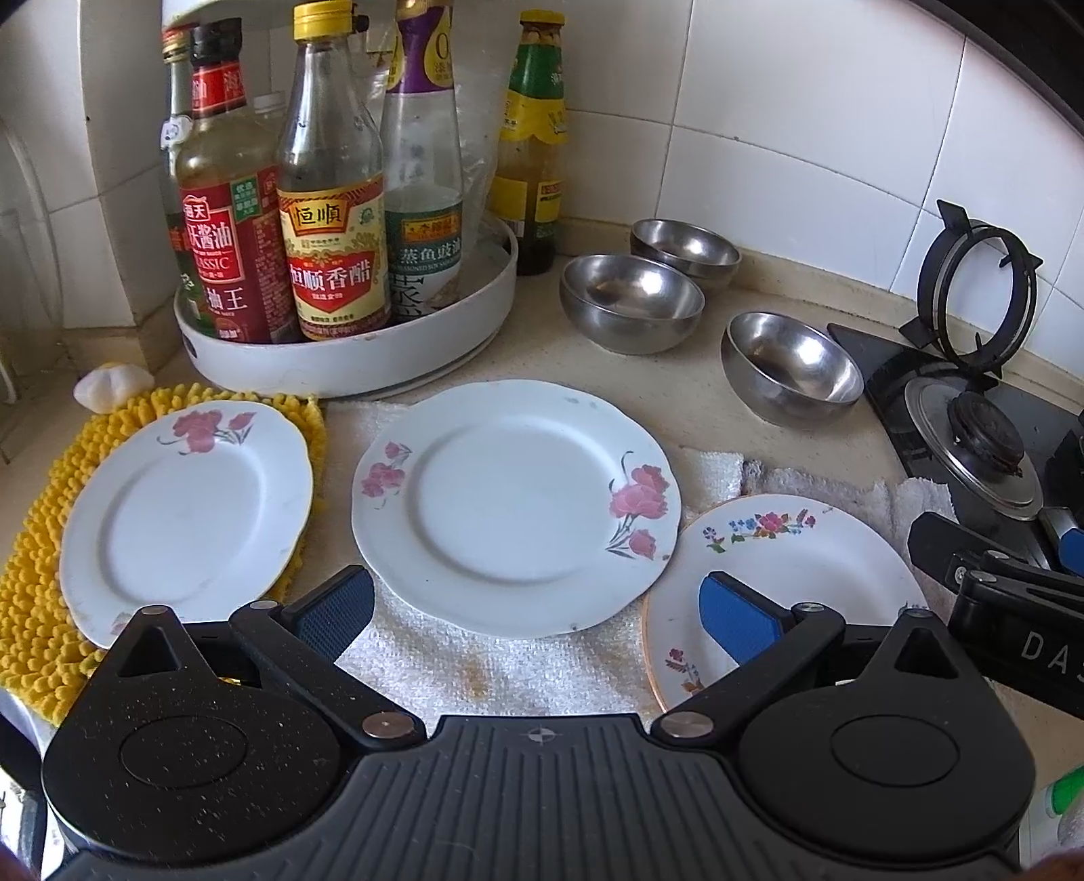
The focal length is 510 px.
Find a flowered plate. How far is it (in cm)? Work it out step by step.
Pixel: (517, 506)
Edges: (353, 508), (680, 508)
Size in the image = 680 − 353 = 327 px
Physical size ≈ 16.7 cm
Depth = focal length × physical size ÷ size in the image = 510 × 16.7 ÷ 327 = 26.0 cm
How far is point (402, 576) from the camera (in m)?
0.221
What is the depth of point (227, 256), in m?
0.228
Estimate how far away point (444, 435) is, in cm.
28.9
